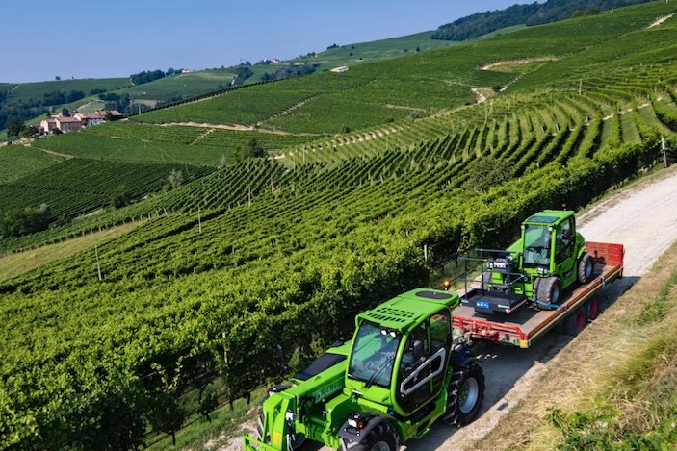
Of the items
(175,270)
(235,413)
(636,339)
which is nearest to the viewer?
(636,339)

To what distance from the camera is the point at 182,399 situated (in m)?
12.5

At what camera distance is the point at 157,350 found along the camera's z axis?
39.4 ft

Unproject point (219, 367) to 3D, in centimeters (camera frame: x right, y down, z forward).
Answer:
(-294, 349, 1231)

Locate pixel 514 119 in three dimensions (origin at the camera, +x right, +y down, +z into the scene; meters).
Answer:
(19.09, -11.60, 62.90)

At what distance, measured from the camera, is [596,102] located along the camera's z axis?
57877mm

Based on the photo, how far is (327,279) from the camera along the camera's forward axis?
1711cm

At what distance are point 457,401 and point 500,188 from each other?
21083 mm

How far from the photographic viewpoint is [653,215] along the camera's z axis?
22.2 metres

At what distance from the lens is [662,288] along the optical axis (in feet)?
44.3

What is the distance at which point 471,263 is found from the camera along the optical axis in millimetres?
22048

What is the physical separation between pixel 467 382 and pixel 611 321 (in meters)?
5.18

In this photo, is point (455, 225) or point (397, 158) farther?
point (397, 158)

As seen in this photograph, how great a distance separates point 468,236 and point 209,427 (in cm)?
1424

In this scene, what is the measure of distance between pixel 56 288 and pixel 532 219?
1506 inches

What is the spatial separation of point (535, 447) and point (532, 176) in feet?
83.0

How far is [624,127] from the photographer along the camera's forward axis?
44915 mm

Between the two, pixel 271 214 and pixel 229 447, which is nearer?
pixel 229 447

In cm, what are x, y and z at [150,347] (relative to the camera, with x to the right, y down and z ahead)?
(-474, 309, 1249)

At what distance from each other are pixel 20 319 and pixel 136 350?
22.5 metres

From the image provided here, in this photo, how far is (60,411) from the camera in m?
9.48

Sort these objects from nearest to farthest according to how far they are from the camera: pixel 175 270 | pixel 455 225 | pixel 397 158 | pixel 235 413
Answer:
pixel 235 413 < pixel 455 225 < pixel 175 270 < pixel 397 158

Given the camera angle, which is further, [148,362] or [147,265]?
[147,265]
